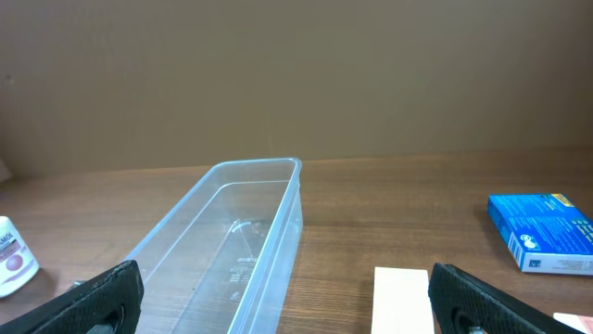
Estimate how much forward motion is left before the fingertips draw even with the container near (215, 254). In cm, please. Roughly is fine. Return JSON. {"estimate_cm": 25}
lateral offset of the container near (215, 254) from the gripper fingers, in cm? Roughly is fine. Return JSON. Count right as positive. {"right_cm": -11}
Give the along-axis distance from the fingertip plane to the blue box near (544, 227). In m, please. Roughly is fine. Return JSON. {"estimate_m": 0.19}
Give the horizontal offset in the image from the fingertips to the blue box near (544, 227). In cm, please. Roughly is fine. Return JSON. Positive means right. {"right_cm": 27}
